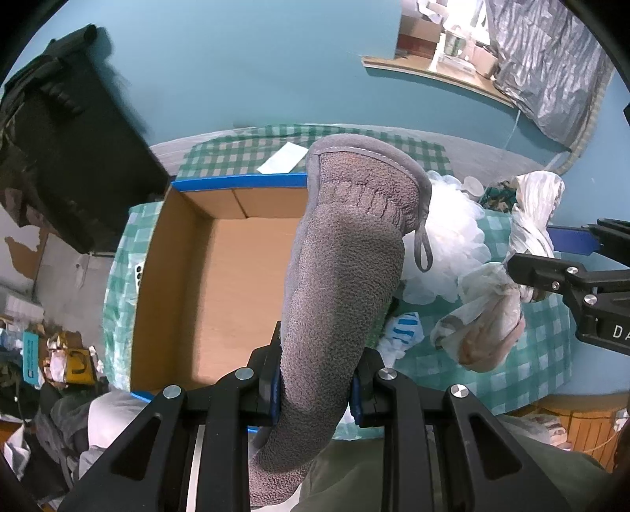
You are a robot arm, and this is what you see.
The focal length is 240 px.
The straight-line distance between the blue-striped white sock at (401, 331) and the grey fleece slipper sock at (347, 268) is 24.1 centimeters.
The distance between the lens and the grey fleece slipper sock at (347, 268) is 8.4 centimeters.
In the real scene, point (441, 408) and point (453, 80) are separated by 94.5 centimeters, point to point.
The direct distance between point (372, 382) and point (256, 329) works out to 28.7 centimeters.
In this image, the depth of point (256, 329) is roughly 33.7 centimeters.
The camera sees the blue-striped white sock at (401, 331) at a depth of 28.6 centimeters.
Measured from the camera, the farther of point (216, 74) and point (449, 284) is point (216, 74).
